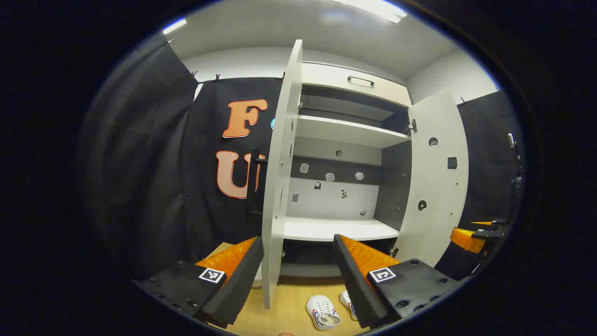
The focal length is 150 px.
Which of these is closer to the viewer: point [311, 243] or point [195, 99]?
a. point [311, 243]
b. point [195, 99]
a
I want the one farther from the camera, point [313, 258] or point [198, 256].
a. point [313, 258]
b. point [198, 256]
b
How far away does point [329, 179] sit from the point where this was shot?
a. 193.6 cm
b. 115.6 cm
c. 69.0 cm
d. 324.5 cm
c
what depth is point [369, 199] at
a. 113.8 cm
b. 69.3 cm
b
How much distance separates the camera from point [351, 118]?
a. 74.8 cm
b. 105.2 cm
a
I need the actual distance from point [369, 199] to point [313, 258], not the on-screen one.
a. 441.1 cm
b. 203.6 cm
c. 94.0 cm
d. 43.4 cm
d
